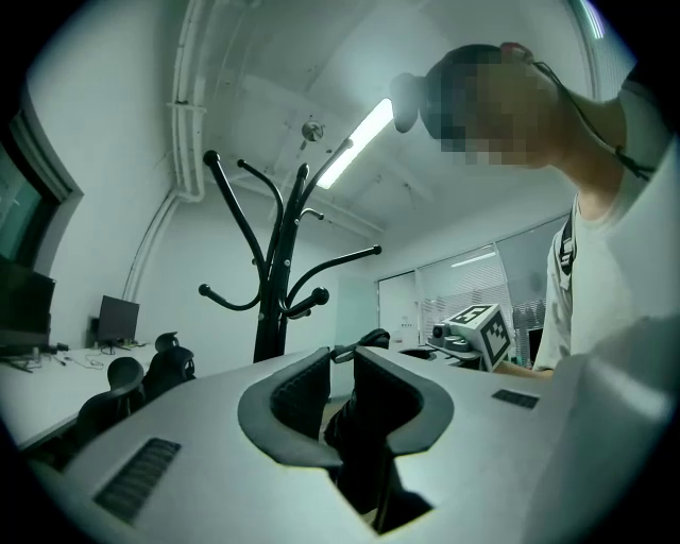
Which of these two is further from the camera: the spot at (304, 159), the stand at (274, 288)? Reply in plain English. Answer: It would be the spot at (304, 159).
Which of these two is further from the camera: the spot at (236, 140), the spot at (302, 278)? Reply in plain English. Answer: It would be the spot at (236, 140).
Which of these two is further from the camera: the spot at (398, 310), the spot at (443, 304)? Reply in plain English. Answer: It would be the spot at (398, 310).
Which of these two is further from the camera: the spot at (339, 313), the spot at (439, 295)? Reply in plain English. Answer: It would be the spot at (339, 313).
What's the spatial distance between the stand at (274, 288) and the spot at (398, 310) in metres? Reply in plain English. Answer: That's roughly 3.10 meters.
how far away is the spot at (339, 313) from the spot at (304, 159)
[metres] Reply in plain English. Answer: Looks like 2.78 meters.
